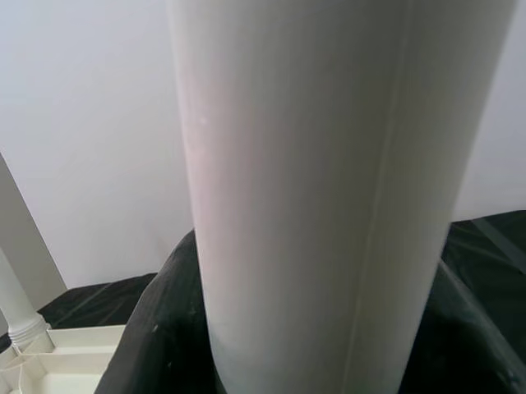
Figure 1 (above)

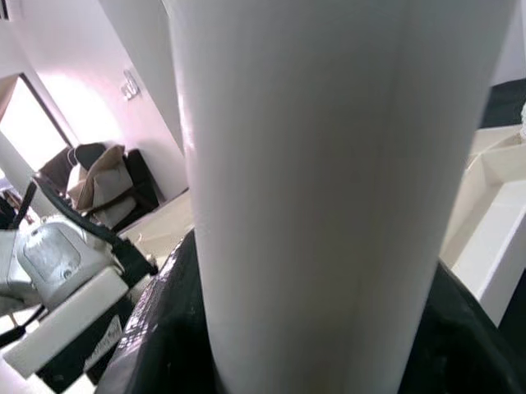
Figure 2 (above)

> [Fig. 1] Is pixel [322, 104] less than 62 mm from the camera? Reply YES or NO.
YES.
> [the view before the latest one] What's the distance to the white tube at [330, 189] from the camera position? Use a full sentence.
Seen from the camera, the white tube at [330, 189] lies at a depth of 49 mm.
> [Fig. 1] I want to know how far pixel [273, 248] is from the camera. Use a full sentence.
Along the camera's viewing axis, pixel [273, 248] is 53 mm out.
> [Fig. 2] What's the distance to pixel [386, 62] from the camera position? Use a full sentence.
Relative to the camera, pixel [386, 62] sits at a depth of 44 mm.
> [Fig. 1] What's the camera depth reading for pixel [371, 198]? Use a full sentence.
The z-distance from the camera to pixel [371, 198] is 50 mm.
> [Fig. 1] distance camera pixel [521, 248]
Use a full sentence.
The picture puts pixel [521, 248] at a depth of 457 mm.
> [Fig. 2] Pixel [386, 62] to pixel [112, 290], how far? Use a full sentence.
Measured point to point, pixel [386, 62] and pixel [112, 290] are 141 mm apart.
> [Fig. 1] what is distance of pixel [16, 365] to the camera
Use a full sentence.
In camera coordinates, pixel [16, 365] has a depth of 428 mm.
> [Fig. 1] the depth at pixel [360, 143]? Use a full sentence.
Relative to the camera, pixel [360, 143] sits at a depth of 47 mm.
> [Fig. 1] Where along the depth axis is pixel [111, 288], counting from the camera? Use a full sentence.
Looking through the camera, pixel [111, 288] is about 693 mm away.
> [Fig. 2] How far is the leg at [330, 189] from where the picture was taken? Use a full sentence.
Seen from the camera, the leg at [330, 189] lies at a depth of 51 mm.
